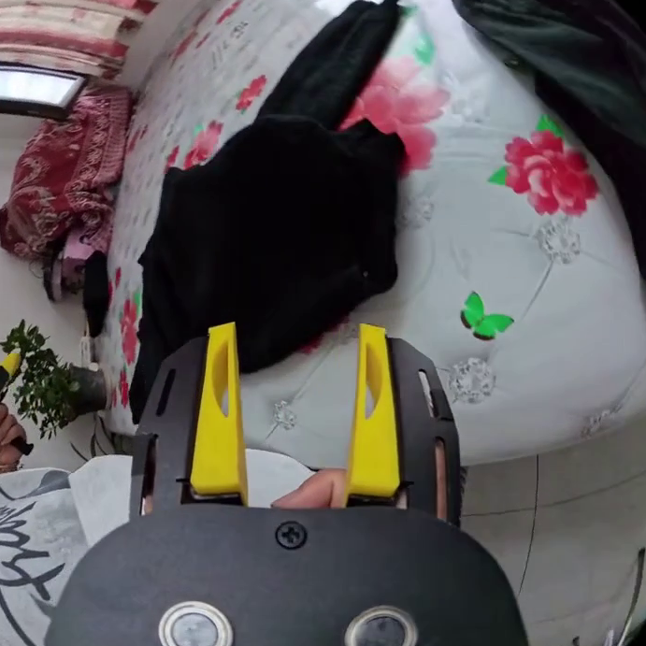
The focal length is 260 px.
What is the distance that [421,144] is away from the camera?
228 millimetres

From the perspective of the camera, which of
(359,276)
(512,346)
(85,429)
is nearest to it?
(512,346)

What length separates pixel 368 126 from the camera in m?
0.25

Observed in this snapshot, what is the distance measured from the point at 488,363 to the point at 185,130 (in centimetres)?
87.3

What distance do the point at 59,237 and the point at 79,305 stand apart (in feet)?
1.66

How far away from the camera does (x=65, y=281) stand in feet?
3.36

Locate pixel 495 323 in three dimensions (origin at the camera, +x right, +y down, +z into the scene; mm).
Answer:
(140, -1, 190)

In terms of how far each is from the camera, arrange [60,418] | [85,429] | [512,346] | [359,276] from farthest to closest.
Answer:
[85,429], [60,418], [359,276], [512,346]

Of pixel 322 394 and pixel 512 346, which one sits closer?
pixel 512 346

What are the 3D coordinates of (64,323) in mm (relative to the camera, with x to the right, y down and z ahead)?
(-1575, -17, 1110)

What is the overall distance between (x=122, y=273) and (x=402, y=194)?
3.387ft

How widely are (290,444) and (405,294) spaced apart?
221mm

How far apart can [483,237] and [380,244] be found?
0.307 ft

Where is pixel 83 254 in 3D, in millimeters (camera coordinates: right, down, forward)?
(-1213, -373, 961)

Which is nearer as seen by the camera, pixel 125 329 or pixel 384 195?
pixel 384 195

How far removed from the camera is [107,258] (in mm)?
1027

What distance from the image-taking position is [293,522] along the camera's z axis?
0.05 metres

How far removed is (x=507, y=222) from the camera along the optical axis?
0.19 m

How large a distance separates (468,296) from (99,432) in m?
1.79

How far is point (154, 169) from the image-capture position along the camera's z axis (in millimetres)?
698

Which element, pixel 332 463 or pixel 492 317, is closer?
pixel 492 317

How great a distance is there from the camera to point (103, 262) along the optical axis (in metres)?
1.01

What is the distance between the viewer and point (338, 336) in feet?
0.91
